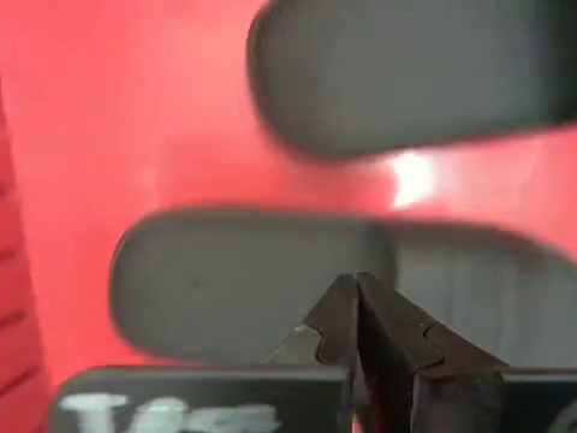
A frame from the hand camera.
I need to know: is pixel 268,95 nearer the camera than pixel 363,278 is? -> No
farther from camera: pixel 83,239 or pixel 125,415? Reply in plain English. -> That would be pixel 83,239.
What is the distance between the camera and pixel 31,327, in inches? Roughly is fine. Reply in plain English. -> Depth: 8 inches.
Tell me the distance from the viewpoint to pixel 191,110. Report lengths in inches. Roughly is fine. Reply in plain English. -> The camera is 8 inches from pixel 191,110.
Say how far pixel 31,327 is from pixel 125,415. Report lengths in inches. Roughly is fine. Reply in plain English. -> That's roughly 9 inches.
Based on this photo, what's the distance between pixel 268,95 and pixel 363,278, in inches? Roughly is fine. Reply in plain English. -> It comes to 4 inches.
